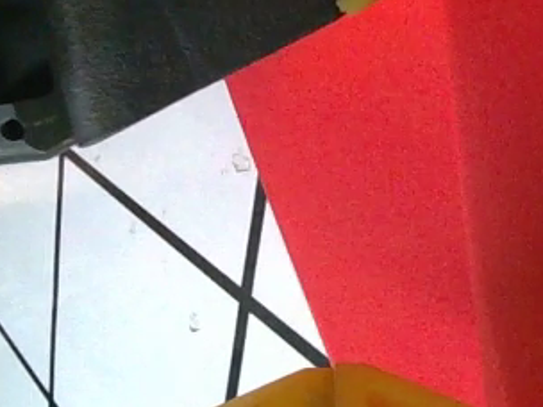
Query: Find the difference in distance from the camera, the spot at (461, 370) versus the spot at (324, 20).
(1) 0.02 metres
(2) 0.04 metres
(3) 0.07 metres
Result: 2
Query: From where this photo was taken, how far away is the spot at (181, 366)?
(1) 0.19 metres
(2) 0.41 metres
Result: 1
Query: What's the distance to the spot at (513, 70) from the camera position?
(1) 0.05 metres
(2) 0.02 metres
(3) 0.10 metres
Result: 3
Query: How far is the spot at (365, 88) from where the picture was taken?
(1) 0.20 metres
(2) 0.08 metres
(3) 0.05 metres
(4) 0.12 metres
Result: 4
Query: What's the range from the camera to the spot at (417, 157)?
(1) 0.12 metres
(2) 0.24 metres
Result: 1
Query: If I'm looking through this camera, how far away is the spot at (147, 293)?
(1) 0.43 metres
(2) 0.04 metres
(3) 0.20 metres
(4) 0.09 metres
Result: 3
